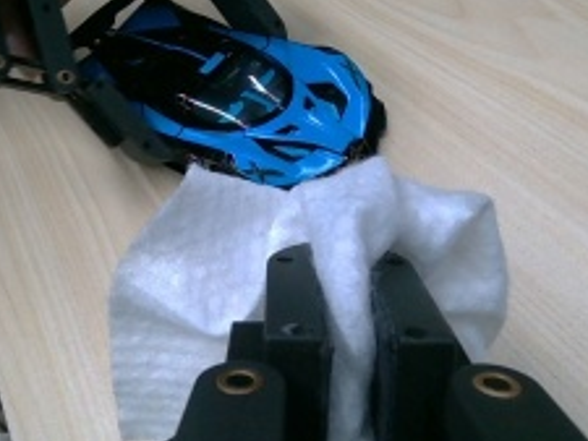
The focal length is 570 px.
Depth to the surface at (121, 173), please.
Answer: 0.243m
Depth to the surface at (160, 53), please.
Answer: 0.235m
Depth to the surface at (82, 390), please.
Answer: 0.183m
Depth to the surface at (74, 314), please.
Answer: 0.203m
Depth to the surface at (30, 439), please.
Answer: 0.176m
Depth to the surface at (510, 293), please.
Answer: 0.169m
